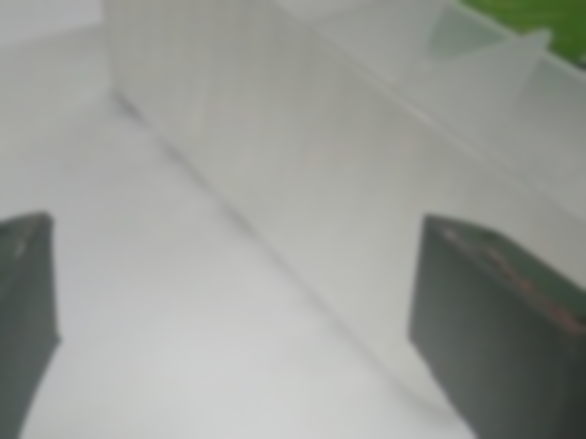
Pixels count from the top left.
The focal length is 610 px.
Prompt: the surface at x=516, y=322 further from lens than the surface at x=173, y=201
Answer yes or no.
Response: no

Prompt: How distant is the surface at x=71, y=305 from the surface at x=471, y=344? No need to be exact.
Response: 0.15 metres

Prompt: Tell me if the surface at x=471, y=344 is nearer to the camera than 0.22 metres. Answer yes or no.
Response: yes

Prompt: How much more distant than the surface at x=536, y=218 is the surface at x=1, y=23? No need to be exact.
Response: 0.16 metres

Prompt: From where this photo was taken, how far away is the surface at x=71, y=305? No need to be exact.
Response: 0.20 metres

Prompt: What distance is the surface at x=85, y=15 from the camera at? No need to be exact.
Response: 0.32 metres

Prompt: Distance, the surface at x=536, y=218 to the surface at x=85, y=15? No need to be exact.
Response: 0.27 metres

